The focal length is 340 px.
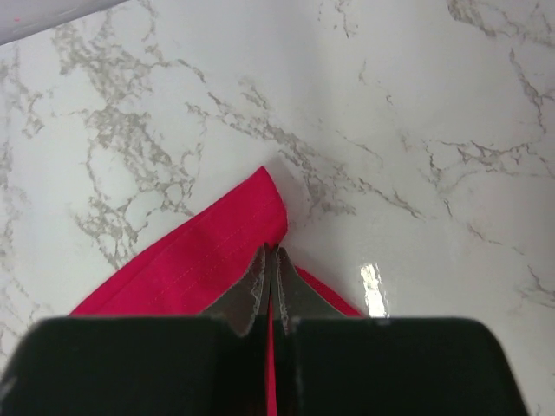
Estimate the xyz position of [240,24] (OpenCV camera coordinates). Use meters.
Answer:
(-0.016, -0.086, 0.157)

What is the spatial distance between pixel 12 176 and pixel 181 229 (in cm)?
9.7

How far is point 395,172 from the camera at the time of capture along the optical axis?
15.3 cm

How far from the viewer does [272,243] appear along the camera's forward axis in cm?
15.9

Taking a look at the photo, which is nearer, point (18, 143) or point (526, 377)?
point (526, 377)

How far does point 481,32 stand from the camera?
144mm

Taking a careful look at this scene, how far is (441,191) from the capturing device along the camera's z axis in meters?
0.15

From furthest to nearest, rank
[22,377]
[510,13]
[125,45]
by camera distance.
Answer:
1. [125,45]
2. [510,13]
3. [22,377]

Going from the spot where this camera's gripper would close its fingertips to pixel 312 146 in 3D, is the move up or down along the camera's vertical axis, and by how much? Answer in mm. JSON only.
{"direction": "up", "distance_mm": 50}

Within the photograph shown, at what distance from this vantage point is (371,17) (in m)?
0.15

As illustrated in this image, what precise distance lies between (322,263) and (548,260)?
0.323 feet

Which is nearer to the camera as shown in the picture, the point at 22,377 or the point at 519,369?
the point at 22,377

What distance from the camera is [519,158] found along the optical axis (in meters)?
0.14

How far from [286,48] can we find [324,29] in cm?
1.9

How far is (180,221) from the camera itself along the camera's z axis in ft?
0.55

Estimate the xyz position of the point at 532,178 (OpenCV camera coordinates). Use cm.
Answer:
(11.1, -1.3, 14.5)

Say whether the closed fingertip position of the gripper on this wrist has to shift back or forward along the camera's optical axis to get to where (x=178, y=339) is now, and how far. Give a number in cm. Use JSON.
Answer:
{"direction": "back", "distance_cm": 11.6}

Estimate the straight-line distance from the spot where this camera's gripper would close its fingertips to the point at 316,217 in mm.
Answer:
29

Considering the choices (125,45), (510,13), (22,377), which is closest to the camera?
(22,377)

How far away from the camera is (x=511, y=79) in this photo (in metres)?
0.14

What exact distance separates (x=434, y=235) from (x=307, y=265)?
0.06 metres

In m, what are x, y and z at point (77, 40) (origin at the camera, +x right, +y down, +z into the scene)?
(-0.099, -0.084, 0.167)

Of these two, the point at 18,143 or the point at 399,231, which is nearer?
the point at 399,231

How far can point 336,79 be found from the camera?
15.3cm

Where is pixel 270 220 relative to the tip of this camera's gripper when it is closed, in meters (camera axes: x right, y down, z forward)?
(-0.001, -0.015, 0.009)

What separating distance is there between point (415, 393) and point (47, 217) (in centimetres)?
19.8

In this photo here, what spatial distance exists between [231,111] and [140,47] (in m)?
0.06
